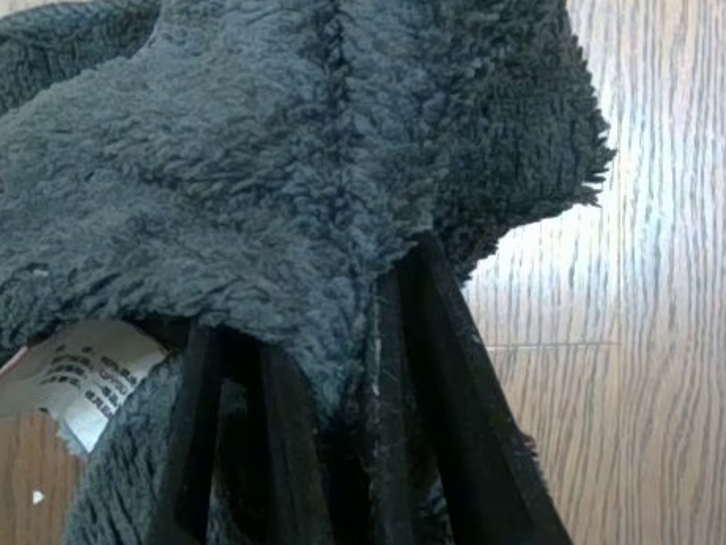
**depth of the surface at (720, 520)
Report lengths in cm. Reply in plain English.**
The distance from the camera to the surface at (720, 520) is 64.5cm.

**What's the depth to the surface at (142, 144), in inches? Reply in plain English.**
The z-distance from the camera to the surface at (142, 144) is 4.5in.

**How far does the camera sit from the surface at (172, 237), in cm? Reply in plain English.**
The distance between the lens and the surface at (172, 237) is 11.2cm.

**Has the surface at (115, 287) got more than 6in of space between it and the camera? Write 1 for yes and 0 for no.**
0

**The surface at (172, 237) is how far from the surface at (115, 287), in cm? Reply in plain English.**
The actual distance between the surface at (115, 287) and the surface at (172, 237) is close to 0.9cm.

